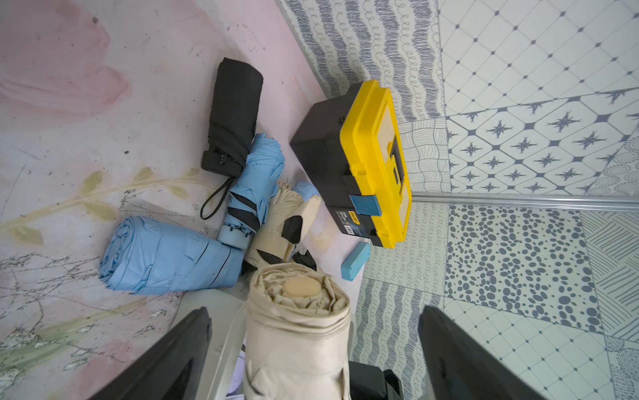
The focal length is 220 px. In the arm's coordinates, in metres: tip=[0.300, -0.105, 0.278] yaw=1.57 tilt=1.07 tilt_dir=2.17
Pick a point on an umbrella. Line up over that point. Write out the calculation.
Umbrella: at (297, 339)
Going straight down, the gripper lands at: (125, 258)
Error right in the image ≈ 0.013 m
Error up in the image ≈ -0.019 m
Image right, in the arm's axes = (cos(yaw), sin(yaw)) = (cos(1.57), sin(1.57)) = (0.001, 1.000)
Image up, in the arm's axes = (-sin(yaw), cos(yaw)) = (-1.000, 0.001)
Move = error right · image right + error up · image up = 0.013 · (0.001, 1.000) + (-0.019) · (-1.000, 0.001) = (0.019, 0.013) m
Target = tip + move = (0.300, -0.105) + (0.019, 0.013) = (0.319, -0.092) m
Length of the move = √(0.019² + 0.013²) = 0.023 m
Lined up before moving (within 0.02 m)? 0.023 ≥ 0.02, so no
